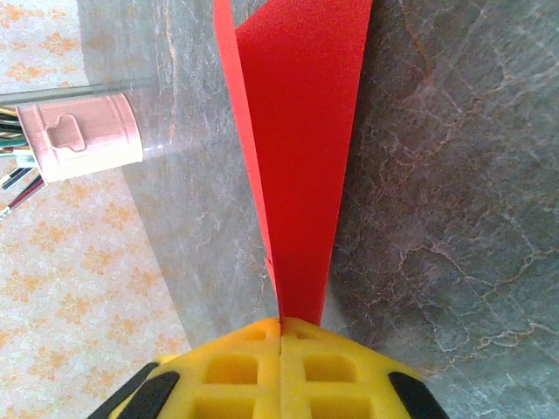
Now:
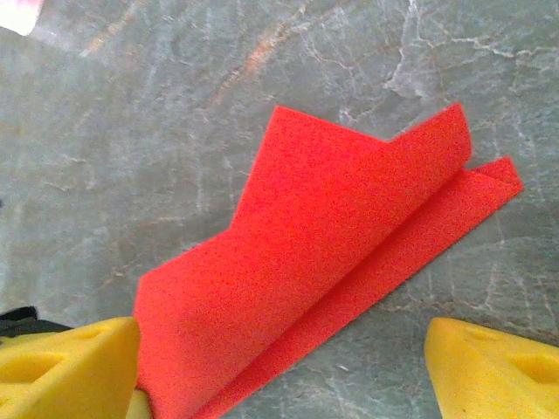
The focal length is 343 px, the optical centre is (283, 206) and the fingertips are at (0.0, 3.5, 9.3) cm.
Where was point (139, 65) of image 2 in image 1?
[197, 120]
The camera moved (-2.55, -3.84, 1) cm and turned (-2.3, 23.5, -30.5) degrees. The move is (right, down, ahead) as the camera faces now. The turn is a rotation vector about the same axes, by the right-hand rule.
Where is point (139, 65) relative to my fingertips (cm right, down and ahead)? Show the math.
Same point in image 1: (197, 120)
Lens distortion: small
With the camera's turn undone = (197, 120) rotated by (2.3, -23.5, 30.5) degrees = (103, 9)
Shift in y = 9 - 65 = -56 px
Pixels from centre = 9 - 206 = -197 px
Depth = (focal length * move down - pixels from centre * move ahead) / shift = (343 * (-3.84) - (-197) * 1) / (-56) = (-1317.12 - (-197)) / (-56) = -1120.12 / (-56) = 20.0 cm
Right of the camera = (x - centre x) * depth / focal length = (139 - 283) * 20.0 / 343 = -8.4 cm
Down from the camera = (y - centre y) * depth / focal length = (65 - 206) * 20.0 / 343 = -8.2 cm
Offset = (right, down, depth) - fingertips = (-8.4, -8.2, 20.0) - (0.0, 3.5, 9.3) = (-8.4, -11.7, 10.7) cm
If I closed now, would that point be between the fingertips? no
